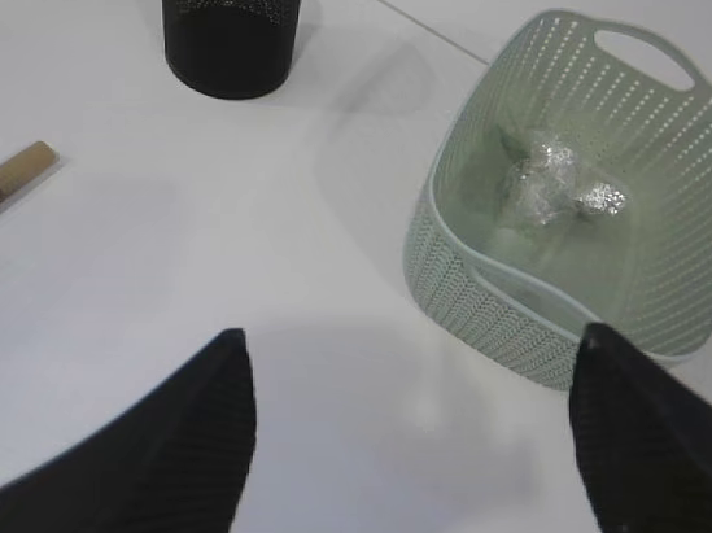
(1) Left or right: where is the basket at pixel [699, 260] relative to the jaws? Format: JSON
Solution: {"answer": "right"}
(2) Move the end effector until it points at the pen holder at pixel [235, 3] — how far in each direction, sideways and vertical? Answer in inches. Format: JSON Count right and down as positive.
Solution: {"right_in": -3.5, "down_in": -1.3}
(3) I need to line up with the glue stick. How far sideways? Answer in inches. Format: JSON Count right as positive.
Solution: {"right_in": -7.7}
